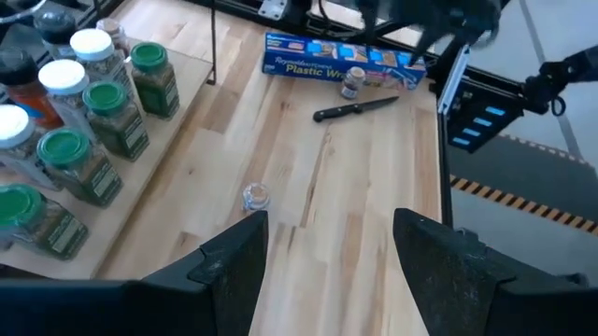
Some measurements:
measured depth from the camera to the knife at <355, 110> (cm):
61
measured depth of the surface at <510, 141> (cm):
180
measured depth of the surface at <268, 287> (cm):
42
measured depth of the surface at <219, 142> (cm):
51
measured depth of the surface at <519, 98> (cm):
72
